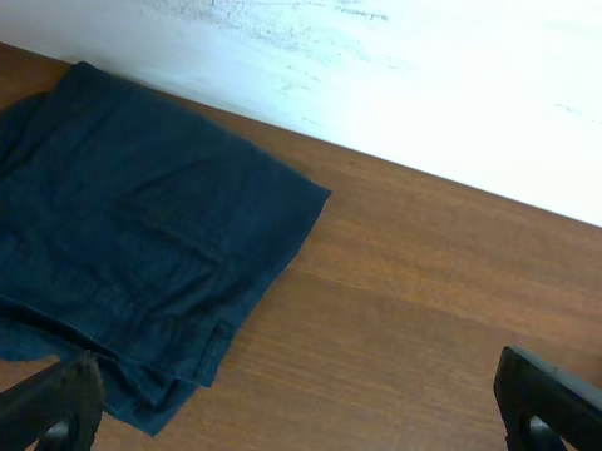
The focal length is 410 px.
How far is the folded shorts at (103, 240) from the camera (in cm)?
35.3
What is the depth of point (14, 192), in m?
0.321
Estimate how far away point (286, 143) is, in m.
0.440
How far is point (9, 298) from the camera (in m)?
0.295
